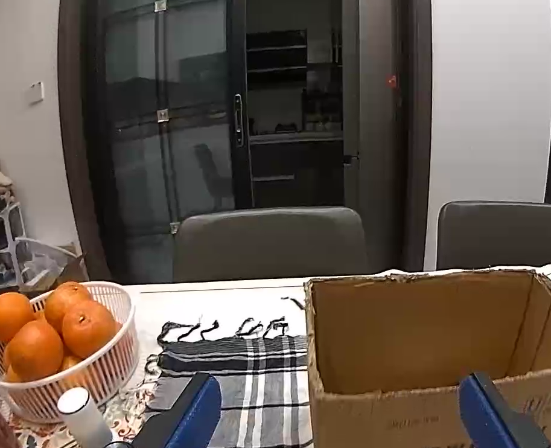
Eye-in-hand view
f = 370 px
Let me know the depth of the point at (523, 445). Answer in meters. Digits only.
0.060
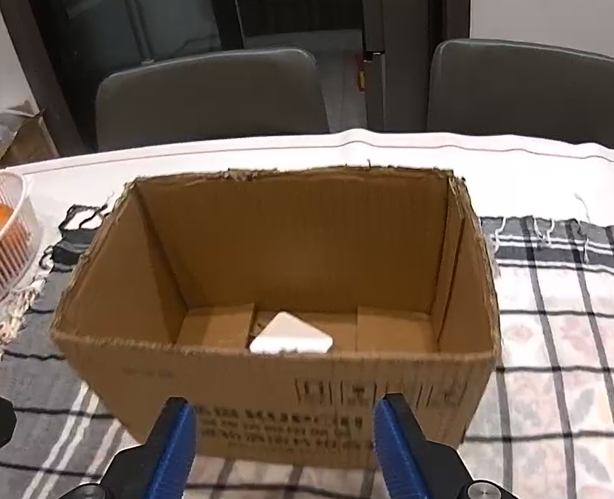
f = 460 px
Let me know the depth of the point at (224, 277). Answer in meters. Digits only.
0.376
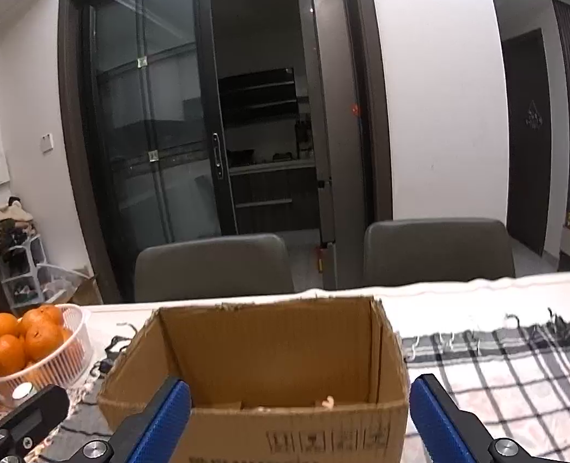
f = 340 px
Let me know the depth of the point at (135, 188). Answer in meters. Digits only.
1.625
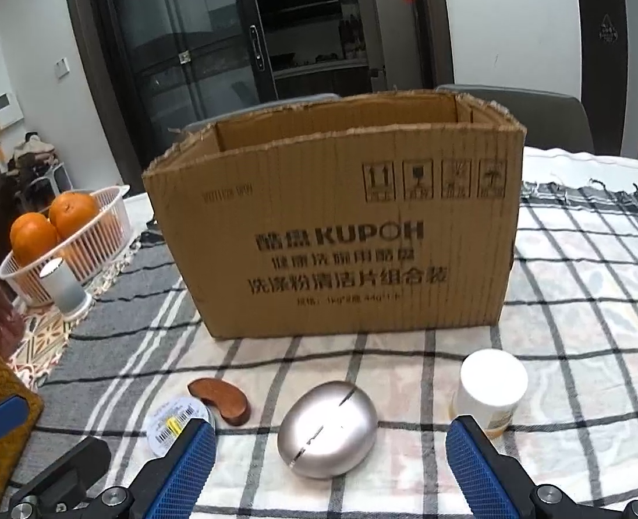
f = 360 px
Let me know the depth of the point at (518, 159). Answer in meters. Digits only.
0.172
